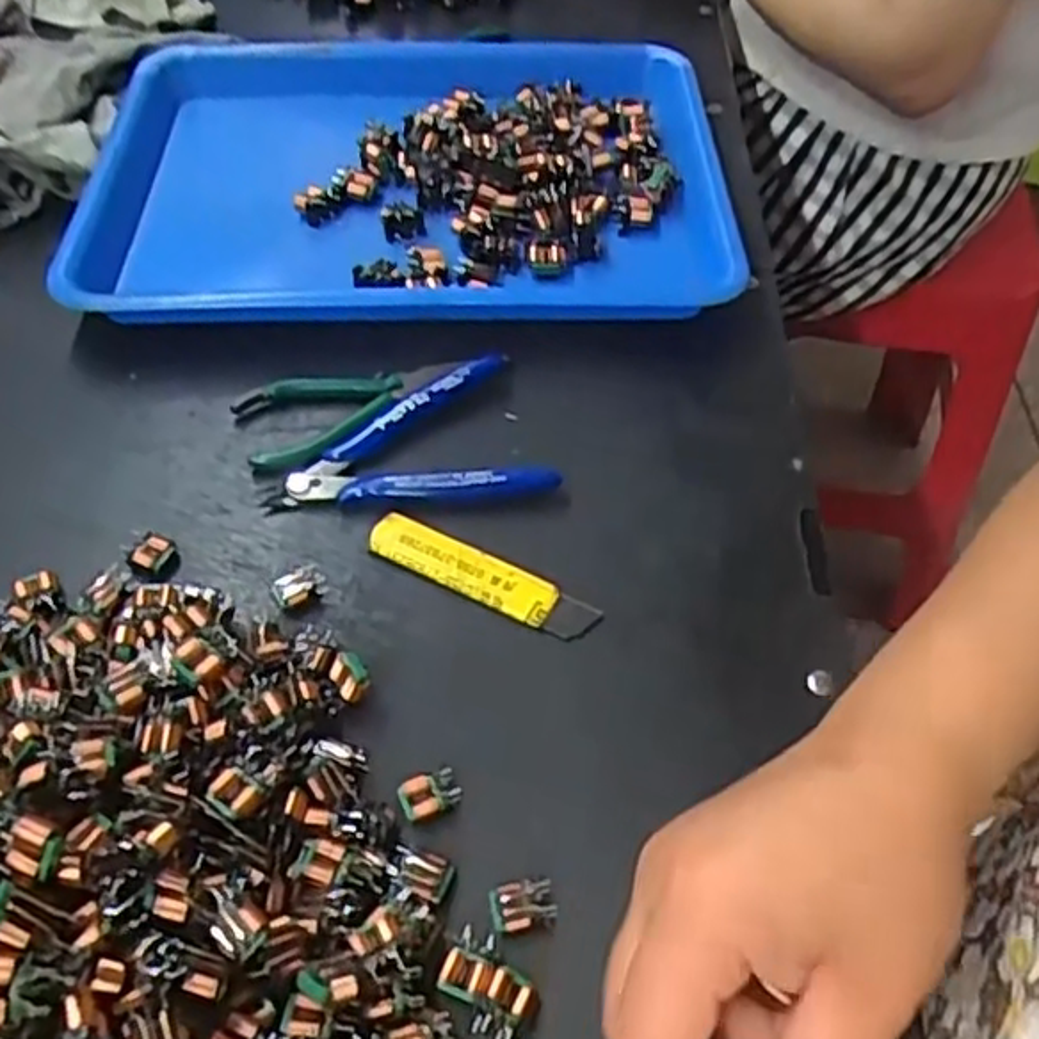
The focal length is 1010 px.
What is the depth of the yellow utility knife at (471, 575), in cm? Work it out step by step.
Edges: (373, 527), (592, 628)
Real size across the view ≈ 9.6 cm
Size in the image = √((592 − 373)² + (628 − 527)²) = 241 px
Distance = focal length × real size / size in the image = 1010 × 9.6 / 241 = 40.2 cm
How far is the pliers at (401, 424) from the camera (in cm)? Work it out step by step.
Edges: (265, 505), (560, 475)
Real size across the view ≈ 13.0 cm
Size in the image = √((560 − 265)² + (505 − 475)²) = 297 px
Distance = focal length × real size / size in the image = 1010 × 13.0 / 297 = 44.2 cm
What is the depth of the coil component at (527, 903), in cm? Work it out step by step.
Edges: (489, 906), (557, 906)
Real size across the view ≈ 2.1 cm
Size in the image = 557 − 489 = 68 px
Distance = focal length × real size / size in the image = 1010 × 2.1 / 68 = 31.2 cm
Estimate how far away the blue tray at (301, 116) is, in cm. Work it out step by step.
Edges: (52, 257), (748, 257)
Real size across the view ≈ 37.9 cm
Size in the image = 748 − 52 = 696 px
Distance = focal length × real size / size in the image = 1010 × 37.9 / 696 = 55.0 cm
